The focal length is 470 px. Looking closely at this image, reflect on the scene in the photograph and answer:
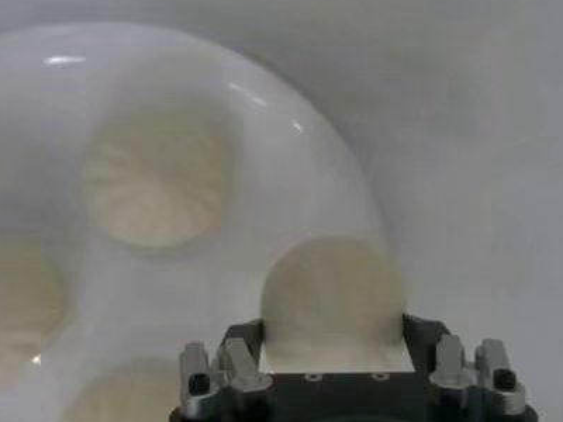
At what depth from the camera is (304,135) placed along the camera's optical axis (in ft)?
0.94

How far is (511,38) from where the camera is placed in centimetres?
33.0

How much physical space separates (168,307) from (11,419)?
10.0 centimetres

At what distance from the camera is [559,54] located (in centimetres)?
34.2

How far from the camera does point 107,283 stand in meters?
0.27

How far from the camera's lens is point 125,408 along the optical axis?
10.49 inches

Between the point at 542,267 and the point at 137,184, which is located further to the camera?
the point at 542,267

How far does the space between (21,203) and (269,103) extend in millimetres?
145

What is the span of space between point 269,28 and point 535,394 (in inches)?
12.92

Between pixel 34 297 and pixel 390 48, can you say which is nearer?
pixel 34 297

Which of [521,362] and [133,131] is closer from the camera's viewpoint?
[133,131]

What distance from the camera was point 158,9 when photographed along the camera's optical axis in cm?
27.2

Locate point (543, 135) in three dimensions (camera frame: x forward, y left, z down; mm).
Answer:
(340, -200, -57)

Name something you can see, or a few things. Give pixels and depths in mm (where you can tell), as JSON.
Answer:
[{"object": "plate", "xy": [297, 139], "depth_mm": 284}, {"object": "held bun", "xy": [331, 301]}]

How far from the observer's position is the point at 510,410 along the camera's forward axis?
147mm

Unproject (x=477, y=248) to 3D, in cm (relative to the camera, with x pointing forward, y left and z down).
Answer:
(32.6, -14.2, 2.7)

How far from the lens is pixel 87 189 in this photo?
0.26m

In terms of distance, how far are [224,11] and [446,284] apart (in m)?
0.23
